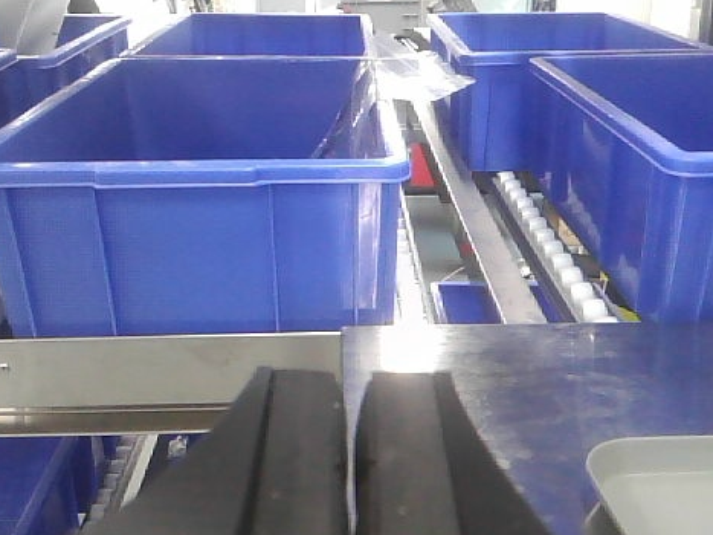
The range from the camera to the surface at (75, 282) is 59.1 centimeters.
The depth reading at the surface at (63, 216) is 56.3 centimeters.
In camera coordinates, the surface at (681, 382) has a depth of 50.8 centimeters.
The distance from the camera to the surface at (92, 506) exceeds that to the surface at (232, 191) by 48.7 centimeters.
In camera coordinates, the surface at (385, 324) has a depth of 63.1 centimeters.
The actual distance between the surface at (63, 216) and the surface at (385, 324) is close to 26.8 centimeters.
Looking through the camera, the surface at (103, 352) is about 61.1 centimeters away.
